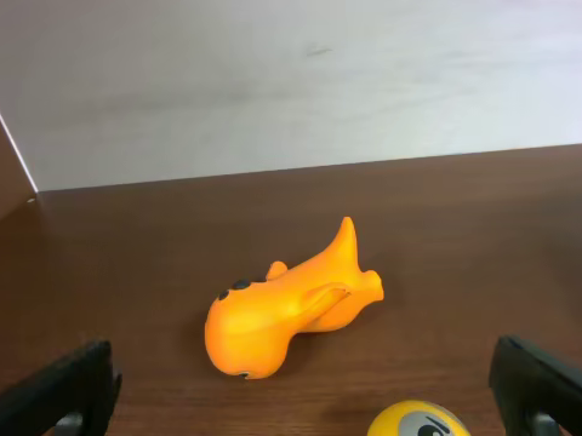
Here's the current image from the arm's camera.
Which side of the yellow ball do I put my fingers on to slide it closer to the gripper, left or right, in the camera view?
right
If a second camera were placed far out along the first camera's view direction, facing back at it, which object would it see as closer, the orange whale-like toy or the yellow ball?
the orange whale-like toy
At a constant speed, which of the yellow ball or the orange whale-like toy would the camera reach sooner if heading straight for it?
the yellow ball
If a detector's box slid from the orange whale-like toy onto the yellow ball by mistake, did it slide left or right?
right
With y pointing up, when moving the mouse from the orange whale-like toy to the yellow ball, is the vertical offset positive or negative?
negative
